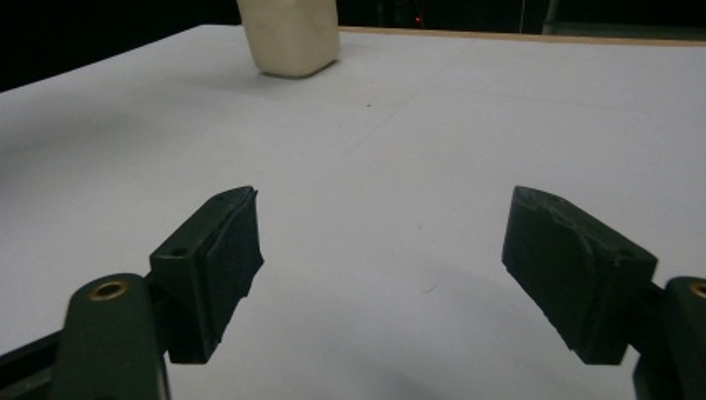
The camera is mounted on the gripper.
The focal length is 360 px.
**Need depth of the spot at pixel (172,49) from the camera. (in metres) Just the number.**
0.534

**how far away is the spot at pixel (268,347) from the camera in this shot
(in metres) Just the number.**
0.148

**Is the spot at pixel (298,249) nearer than 0.4m to the camera or not? Return a boolean.**
true

**Does the spot at pixel (120,47) lie farther from the camera than the spot at pixel (117,297)? Return a boolean.**
true

**Estimate, in the real 3D scene, the distance from the spot at pixel (172,49) to the spot at pixel (120,47). (in metres) Just the number.**
0.352

